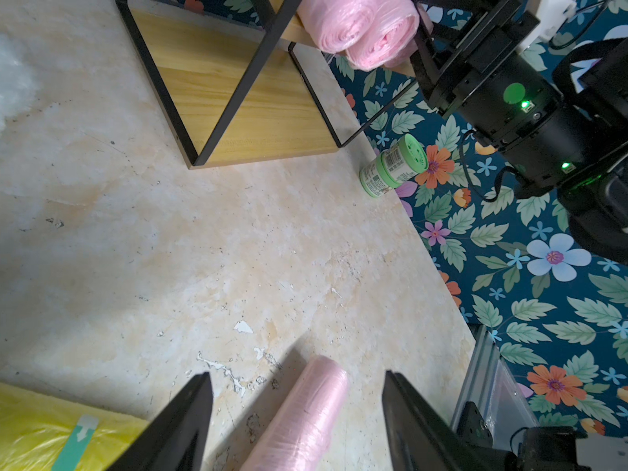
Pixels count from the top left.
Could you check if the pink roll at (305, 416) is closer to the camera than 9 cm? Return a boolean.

false

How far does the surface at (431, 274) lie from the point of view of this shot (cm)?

57.4 cm

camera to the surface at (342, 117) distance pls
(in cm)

57.0 cm

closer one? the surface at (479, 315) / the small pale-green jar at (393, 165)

the small pale-green jar at (393, 165)

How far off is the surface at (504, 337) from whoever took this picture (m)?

0.632 m

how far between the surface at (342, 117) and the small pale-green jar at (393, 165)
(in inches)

7.0 in

